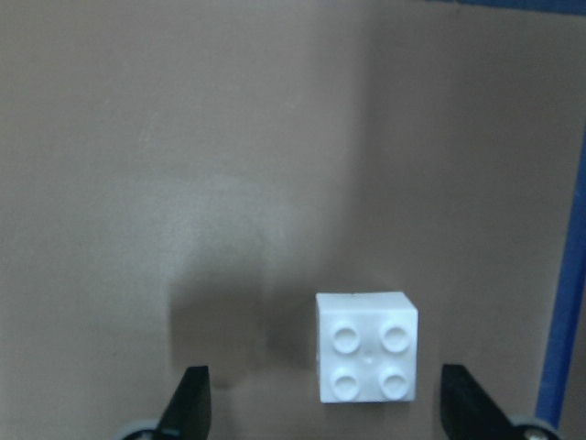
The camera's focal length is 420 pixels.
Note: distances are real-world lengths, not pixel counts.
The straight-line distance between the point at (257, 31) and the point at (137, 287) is 10.4 cm.
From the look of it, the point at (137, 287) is 16.1 cm from the camera.
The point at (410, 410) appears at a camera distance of 16.7 cm.
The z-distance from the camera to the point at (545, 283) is 16.1 cm.
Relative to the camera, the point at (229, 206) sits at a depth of 15.7 cm.
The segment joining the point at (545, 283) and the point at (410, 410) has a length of 7.1 cm.
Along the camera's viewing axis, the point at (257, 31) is 14.9 cm out.
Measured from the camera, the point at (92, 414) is 16.8 cm away.
